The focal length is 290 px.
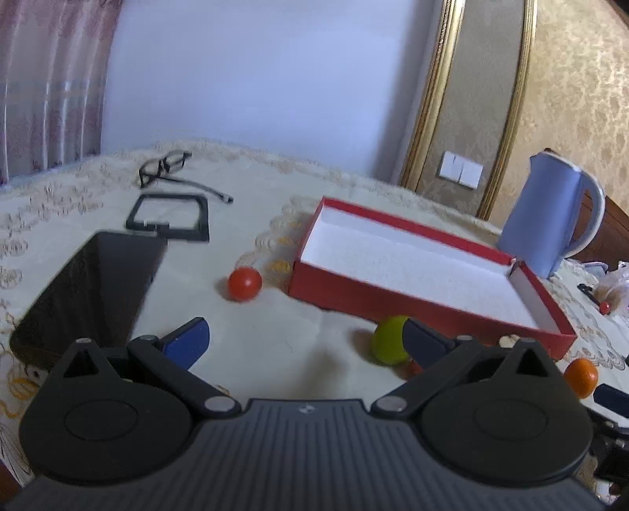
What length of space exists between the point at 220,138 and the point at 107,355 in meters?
1.029

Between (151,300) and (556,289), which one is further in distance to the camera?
(556,289)

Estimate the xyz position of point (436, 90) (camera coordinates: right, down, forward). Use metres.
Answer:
(0.431, -0.521, 0.794)

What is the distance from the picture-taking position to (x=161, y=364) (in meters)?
0.076

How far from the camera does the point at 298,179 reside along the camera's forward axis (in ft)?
1.838

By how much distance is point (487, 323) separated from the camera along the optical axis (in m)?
0.201

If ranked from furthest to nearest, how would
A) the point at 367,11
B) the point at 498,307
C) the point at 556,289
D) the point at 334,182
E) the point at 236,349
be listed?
the point at 367,11 > the point at 334,182 > the point at 556,289 > the point at 498,307 > the point at 236,349

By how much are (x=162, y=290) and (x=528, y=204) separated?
599 mm

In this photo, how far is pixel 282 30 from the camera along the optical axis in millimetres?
807

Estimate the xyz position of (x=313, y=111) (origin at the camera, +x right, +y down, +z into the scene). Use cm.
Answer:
(2.6, -47.3, 93.9)

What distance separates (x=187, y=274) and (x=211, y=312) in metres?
0.050

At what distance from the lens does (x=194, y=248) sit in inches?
10.36

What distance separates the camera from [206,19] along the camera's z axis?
2.538ft

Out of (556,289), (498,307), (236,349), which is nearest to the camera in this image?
(236,349)

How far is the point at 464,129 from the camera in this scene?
0.858 meters

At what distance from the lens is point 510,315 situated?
277 millimetres

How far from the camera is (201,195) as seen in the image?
1.200 feet

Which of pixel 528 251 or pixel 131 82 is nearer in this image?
pixel 528 251

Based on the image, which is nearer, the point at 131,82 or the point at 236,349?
the point at 236,349

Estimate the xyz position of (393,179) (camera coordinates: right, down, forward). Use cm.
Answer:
(31.4, -24.8, 100.3)

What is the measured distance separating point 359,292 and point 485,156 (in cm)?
98.7

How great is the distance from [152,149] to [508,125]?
1.149 meters

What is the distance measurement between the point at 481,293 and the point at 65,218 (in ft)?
1.622
